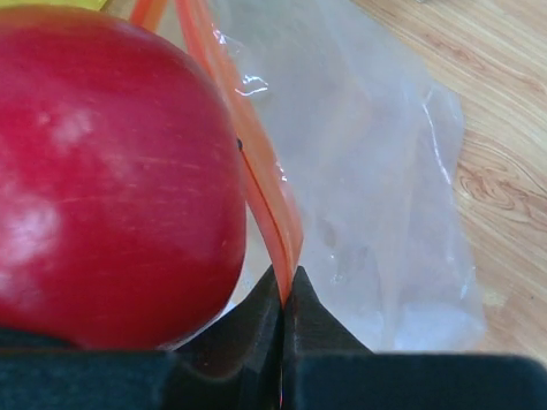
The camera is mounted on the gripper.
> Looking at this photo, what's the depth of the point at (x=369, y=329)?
0.332 meters
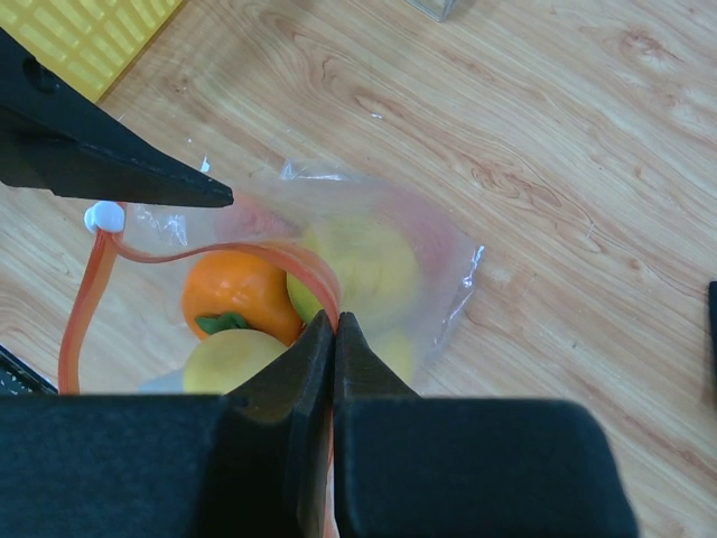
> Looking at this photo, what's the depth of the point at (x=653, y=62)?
0.397 meters
